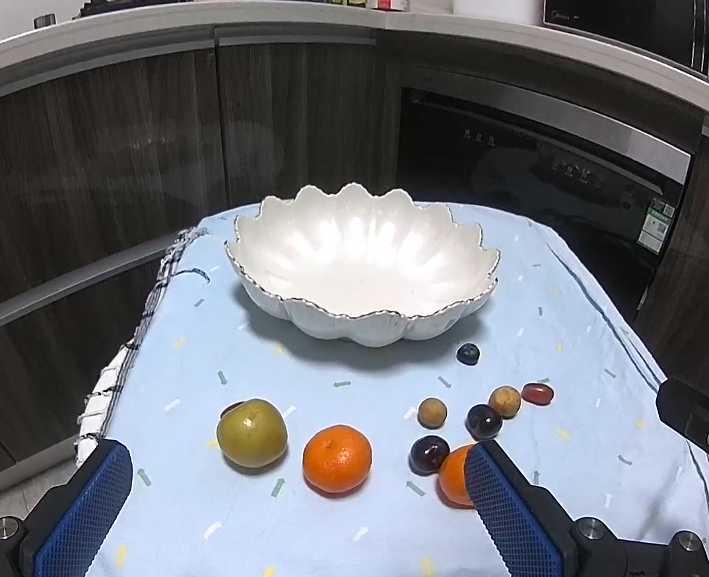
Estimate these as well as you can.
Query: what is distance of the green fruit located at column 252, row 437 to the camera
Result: Around 0.242 m
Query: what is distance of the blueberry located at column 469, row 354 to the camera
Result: Around 0.367 m
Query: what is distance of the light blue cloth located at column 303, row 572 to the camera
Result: Around 0.200 m
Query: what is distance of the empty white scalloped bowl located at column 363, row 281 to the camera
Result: Around 0.463 m
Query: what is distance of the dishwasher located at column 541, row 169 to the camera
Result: Around 0.654 m
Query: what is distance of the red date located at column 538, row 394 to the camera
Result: Around 0.328 m
